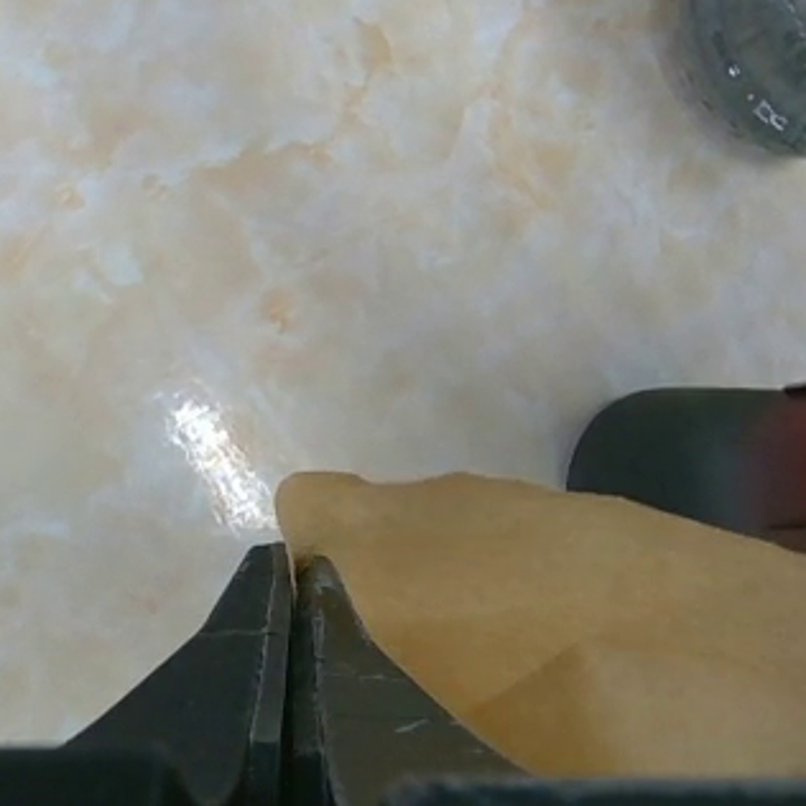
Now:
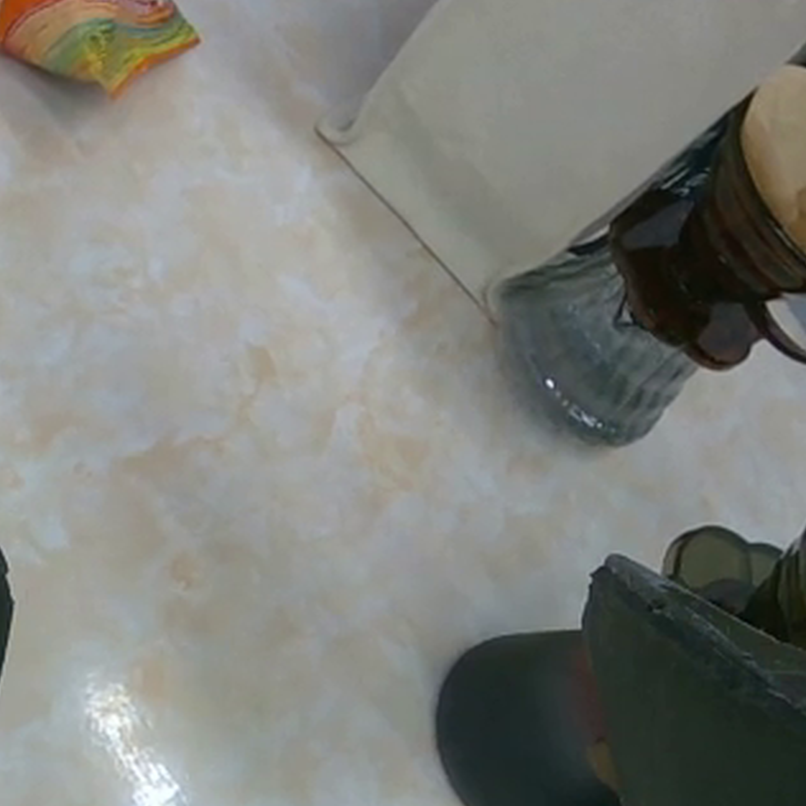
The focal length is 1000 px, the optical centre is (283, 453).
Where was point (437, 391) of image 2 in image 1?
[589, 83]
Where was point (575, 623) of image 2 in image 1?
[733, 373]
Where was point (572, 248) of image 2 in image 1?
out of view
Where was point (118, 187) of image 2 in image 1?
out of view
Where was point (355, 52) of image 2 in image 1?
out of view
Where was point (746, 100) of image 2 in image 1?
out of view
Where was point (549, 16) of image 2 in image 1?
out of view
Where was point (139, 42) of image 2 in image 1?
out of view
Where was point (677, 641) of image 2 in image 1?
on the gripper
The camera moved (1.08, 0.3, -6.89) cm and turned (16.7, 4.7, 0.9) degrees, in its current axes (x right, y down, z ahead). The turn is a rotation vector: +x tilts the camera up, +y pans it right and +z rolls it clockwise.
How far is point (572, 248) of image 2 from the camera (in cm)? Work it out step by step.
In image 1: out of view, so can't triangulate
Depth by eye ≈ 50.4 cm
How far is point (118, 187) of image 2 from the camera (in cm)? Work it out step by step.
In image 1: out of view, so can't triangulate
Depth by eye ≈ 47.1 cm
